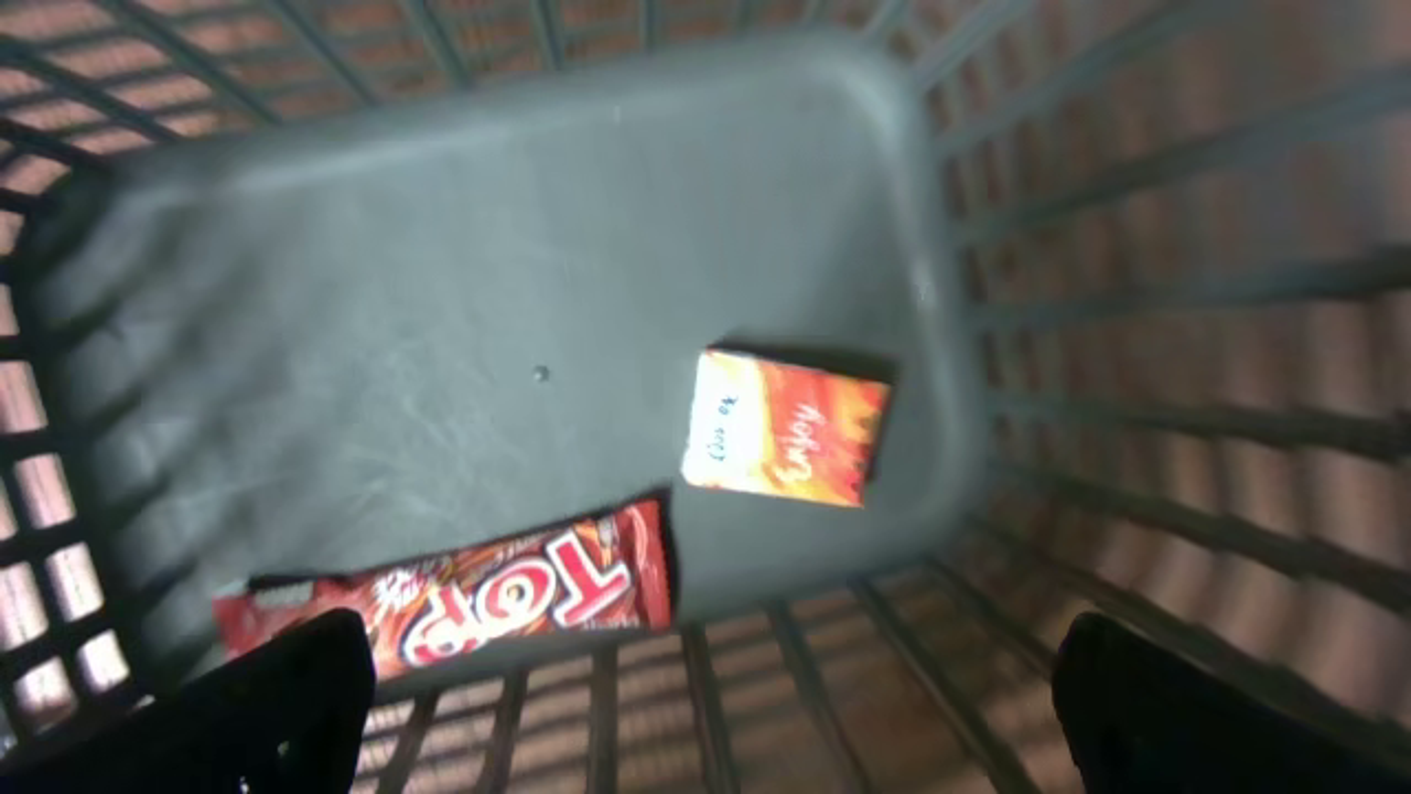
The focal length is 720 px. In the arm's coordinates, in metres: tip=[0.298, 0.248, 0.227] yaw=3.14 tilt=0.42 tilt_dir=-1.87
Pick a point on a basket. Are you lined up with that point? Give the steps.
Basket: pixel (1169, 166)
Spot straight below the gripper: (643, 450)
Gap right in the image ~ 0.137 m
Gap up in the image ~ 0.093 m
Image right, in the arm's axes = (cos(yaw), sin(yaw)) = (cos(3.14), sin(3.14)) = (-1.000, 0.002)
Image up, in the arm's axes = (-sin(yaw), cos(yaw)) = (-0.002, -1.000)
Move = gap right * image right + gap up * image up = 0.137 * (-1.000, 0.002) + 0.093 * (-0.002, -1.000) = (-0.137, -0.093) m
Target = tip + move = (0.298, 0.248) + (-0.137, -0.093) = (0.161, 0.155) m
Length of the move = sqrt((-0.137)**2 + (-0.093)**2) = 0.166 m
Lined up (within 0.02 m)? 0.166 >= 0.02, so no
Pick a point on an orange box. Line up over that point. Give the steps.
Orange box: pixel (785, 417)
Spot straight below the gripper: (643, 450)
Gap right in the image ~ 0.056 m
Gap up in the image ~ 0.016 m
Image right, in the arm's axes = (cos(yaw), sin(yaw)) = (cos(3.14), sin(3.14)) = (-1.000, 0.002)
Image up, in the arm's axes = (-sin(yaw), cos(yaw)) = (-0.002, -1.000)
Move = gap right * image right + gap up * image up = 0.056 * (-1.000, 0.002) + 0.016 * (-0.002, -1.000) = (-0.056, -0.016) m
Target = tip + move = (0.298, 0.248) + (-0.056, -0.016) = (0.242, 0.232) m
Length of the move = sqrt((-0.056)**2 + (-0.016)**2) = 0.058 m
Lined up before the move (within 0.02 m)? 0.058 >= 0.02, so no
